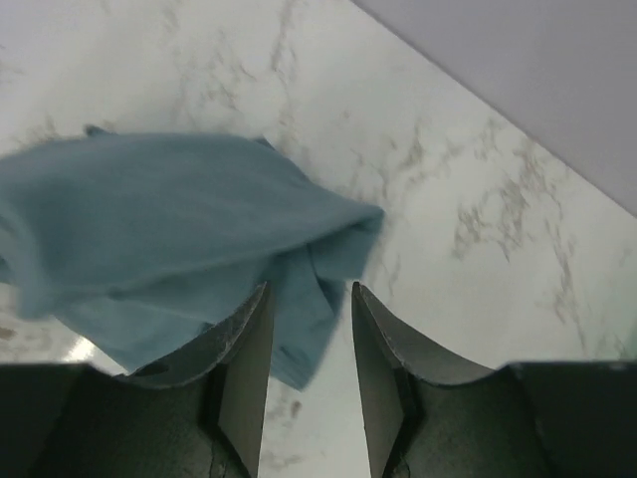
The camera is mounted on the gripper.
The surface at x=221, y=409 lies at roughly 6.7 cm from the camera.
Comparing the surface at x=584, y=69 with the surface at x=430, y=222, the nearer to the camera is the surface at x=584, y=69.
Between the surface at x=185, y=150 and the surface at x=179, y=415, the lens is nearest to the surface at x=179, y=415.
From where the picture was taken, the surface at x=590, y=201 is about 35.8 cm away.
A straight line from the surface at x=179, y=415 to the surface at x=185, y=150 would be 25.9 cm long.
